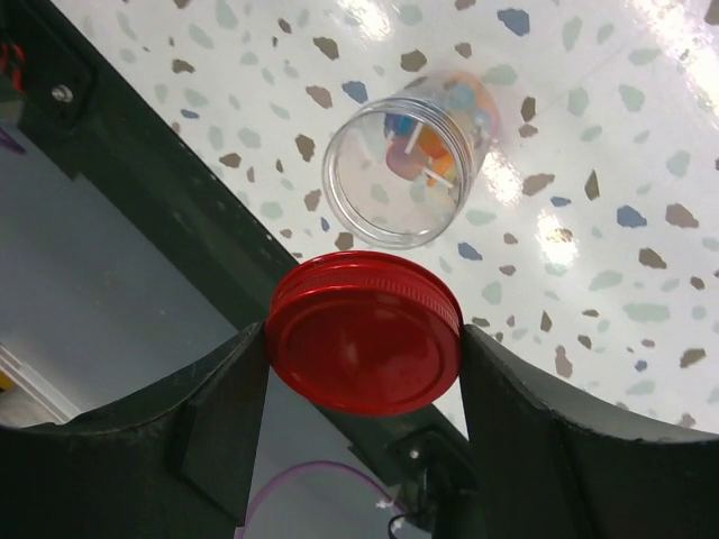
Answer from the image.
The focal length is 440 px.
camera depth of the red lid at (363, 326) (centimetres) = 13
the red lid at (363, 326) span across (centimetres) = 6
